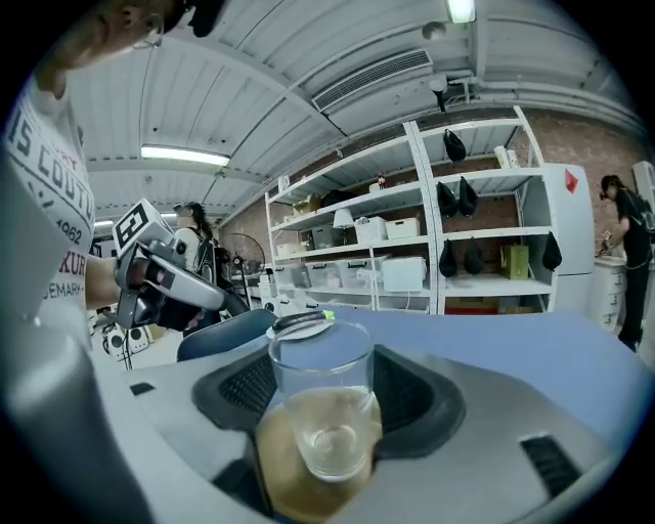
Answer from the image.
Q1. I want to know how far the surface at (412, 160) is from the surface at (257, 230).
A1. Approximately 3.22 m.

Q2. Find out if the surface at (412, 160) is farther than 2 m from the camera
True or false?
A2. False.

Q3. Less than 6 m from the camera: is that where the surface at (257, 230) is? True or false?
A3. True.

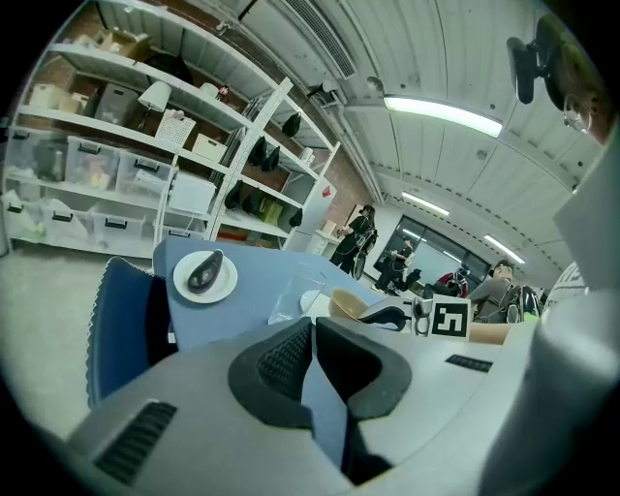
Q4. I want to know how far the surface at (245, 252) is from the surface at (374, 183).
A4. Approximately 3.83 m.

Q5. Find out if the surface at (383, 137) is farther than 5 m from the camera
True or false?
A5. False.

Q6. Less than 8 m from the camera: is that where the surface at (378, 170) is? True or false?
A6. True.

